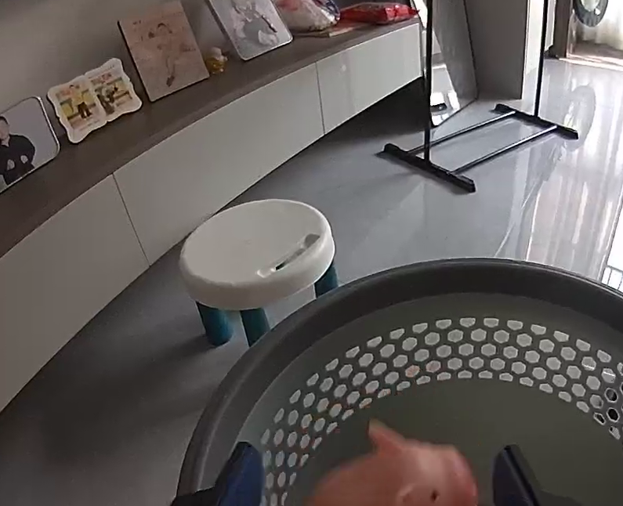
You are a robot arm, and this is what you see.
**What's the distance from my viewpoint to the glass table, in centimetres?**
not visible

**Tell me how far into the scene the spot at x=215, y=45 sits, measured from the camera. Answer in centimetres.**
approximately 105.4 centimetres

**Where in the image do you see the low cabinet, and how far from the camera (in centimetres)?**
x=64, y=229, 63.0 centimetres

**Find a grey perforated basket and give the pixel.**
x=456, y=276

